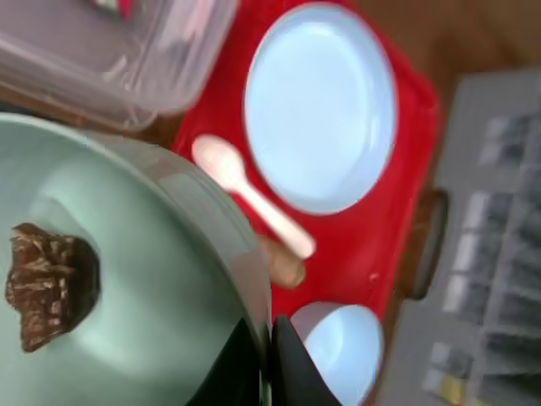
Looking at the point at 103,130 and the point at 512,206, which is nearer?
the point at 103,130

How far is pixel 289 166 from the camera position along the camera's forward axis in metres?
0.335

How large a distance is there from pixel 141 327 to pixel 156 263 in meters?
0.025

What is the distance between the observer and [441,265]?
449 mm

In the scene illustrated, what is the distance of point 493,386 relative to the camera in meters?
0.512

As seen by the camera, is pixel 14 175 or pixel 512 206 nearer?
pixel 14 175

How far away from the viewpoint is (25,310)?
0.380 feet

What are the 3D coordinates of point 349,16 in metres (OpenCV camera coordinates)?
(0.073, -0.171, 0.335)

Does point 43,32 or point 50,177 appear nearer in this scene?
point 50,177

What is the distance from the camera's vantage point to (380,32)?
0.395 meters

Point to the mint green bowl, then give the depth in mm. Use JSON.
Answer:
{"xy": [132, 226], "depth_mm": 117}

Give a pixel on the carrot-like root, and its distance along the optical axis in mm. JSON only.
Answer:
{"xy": [285, 267], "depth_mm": 312}

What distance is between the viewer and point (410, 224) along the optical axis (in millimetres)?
464

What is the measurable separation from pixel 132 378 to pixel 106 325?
2.0cm

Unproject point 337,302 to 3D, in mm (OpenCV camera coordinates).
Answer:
(73, 109, 399)

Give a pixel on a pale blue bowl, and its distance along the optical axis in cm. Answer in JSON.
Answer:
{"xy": [340, 350], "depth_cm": 39.9}

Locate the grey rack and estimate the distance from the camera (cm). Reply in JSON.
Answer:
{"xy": [538, 226], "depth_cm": 57.8}

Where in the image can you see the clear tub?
[132,56]

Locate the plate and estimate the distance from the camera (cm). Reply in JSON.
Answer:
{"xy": [322, 107], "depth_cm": 35.2}

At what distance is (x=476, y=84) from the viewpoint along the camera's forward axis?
18.56 inches

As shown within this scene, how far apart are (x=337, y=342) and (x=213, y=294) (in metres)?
0.322

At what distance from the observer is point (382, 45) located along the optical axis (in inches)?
15.09

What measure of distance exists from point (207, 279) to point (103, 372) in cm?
5.3
